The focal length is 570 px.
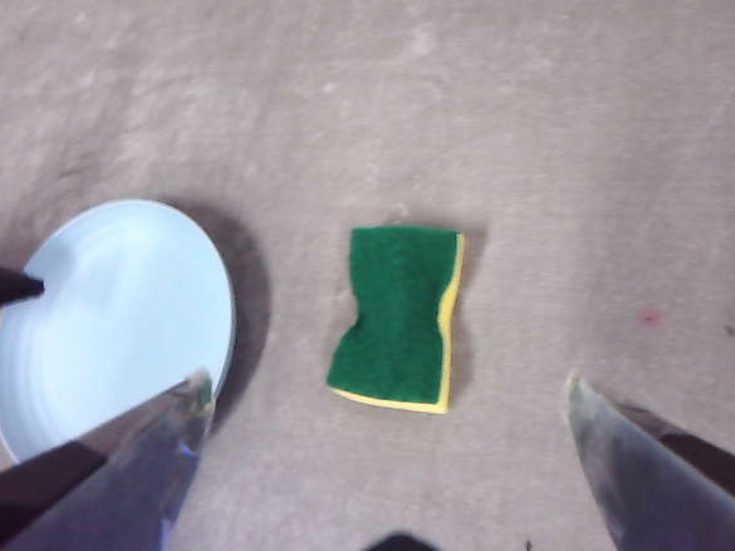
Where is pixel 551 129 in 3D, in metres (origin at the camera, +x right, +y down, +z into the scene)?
(0.114, -0.090, 0.349)

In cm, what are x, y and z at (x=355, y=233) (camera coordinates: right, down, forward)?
(-0.7, -2.6, 35.8)

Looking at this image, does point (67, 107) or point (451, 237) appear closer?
point (451, 237)

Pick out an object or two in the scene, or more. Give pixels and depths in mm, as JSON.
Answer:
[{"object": "sponge", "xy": [401, 313], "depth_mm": 313}, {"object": "plate", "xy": [109, 324], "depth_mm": 425}]

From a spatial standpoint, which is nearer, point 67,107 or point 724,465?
point 724,465

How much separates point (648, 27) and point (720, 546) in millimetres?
371

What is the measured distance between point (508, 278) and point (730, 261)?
0.11 m

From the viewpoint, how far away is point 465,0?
0.40 metres

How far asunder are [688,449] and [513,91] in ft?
1.09

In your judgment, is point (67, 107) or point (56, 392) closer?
point (56, 392)

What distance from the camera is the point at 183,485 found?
0.08 meters

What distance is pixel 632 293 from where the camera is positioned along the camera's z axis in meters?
0.30

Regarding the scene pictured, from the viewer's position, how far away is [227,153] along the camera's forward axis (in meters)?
0.44

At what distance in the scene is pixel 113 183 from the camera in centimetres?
47.4

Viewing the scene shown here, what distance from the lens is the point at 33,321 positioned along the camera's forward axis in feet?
1.48

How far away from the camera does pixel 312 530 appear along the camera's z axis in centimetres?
32.9

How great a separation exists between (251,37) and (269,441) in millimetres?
440

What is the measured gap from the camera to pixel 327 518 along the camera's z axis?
32.8 cm
